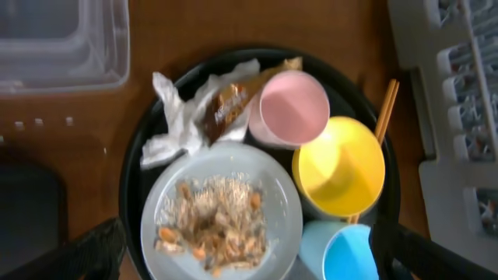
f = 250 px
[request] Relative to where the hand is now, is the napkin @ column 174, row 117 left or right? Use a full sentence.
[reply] Relative to the end effector, the napkin @ column 174, row 117 falls on the left.
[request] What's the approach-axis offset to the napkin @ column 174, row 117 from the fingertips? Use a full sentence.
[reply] In the pointing direction, the distance still to close between the jaws and the napkin @ column 174, row 117 is 185 mm.
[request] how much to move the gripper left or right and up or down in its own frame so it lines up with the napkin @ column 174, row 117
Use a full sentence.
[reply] The gripper should go 81 mm to the left and 26 mm down.
